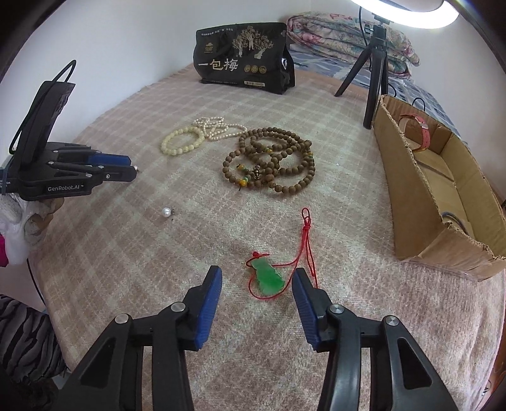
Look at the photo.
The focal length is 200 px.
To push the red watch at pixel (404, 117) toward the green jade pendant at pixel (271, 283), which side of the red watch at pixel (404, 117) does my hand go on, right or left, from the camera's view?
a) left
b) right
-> b) right
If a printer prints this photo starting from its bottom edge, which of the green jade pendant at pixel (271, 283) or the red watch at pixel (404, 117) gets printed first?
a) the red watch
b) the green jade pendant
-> b) the green jade pendant
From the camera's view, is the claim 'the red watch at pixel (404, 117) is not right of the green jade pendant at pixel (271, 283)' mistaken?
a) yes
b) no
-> a) yes
